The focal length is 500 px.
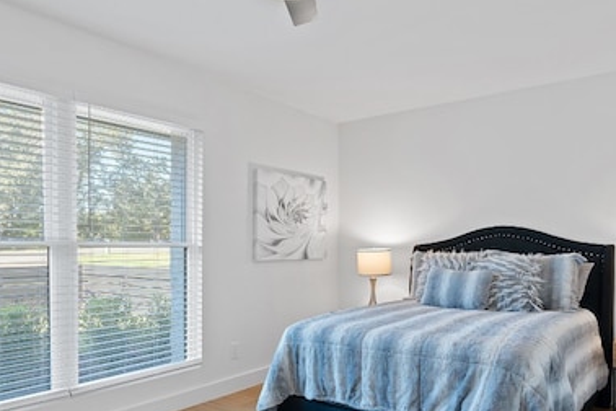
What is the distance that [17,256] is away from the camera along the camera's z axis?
2.84 m

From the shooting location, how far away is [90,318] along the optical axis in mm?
3143

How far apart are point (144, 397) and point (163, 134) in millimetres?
1853

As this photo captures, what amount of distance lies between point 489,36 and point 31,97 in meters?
2.79

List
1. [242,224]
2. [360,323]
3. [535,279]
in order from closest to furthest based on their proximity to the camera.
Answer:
[360,323]
[535,279]
[242,224]

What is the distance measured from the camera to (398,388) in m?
2.44

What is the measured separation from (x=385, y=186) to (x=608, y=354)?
95.2 inches

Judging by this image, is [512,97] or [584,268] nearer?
[584,268]

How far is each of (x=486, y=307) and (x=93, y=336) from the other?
2660 mm

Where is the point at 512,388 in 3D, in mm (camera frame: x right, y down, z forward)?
(889, 799, 2125)

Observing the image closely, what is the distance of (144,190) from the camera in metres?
3.50

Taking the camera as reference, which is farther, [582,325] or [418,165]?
[418,165]

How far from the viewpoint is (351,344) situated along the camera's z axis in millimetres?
2668

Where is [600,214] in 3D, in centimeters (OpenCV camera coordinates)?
(225, 8, 386)

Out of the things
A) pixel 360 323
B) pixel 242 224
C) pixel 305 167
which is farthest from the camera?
pixel 305 167

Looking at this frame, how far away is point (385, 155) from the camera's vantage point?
5087 millimetres

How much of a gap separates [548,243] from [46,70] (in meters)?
3.77

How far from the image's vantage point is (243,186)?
4244 mm

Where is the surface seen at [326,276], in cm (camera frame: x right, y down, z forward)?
(20, 75, 519)

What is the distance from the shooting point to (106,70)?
3315 millimetres

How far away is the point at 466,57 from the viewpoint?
3615 millimetres

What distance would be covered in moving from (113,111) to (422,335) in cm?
239
